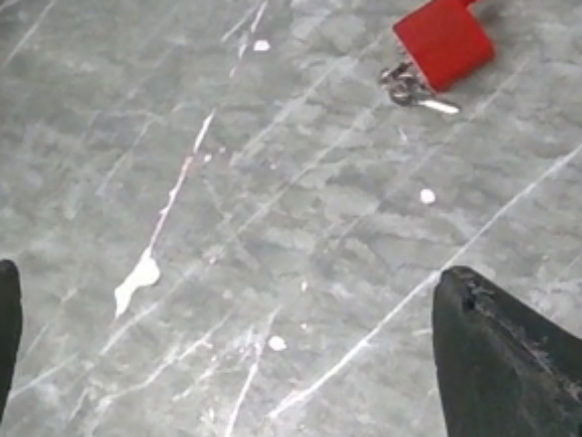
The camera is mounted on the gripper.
what is distance of pixel (x=218, y=172) to the camera 42.5 cm
Give the depth of pixel (x=562, y=399) relative to the camera. 8.8 cm
What distance separates pixel (x=492, y=180) from the camera? 37.0 cm
Is pixel (x=460, y=333) out past 20 cm from the camera? No
Depth to pixel (x=97, y=345), please. 44.3 cm
How much distance separates the camera from pixel (x=236, y=184)? 42.0 cm
I'd like the distance from the camera to pixel (x=278, y=55). 41.9 cm
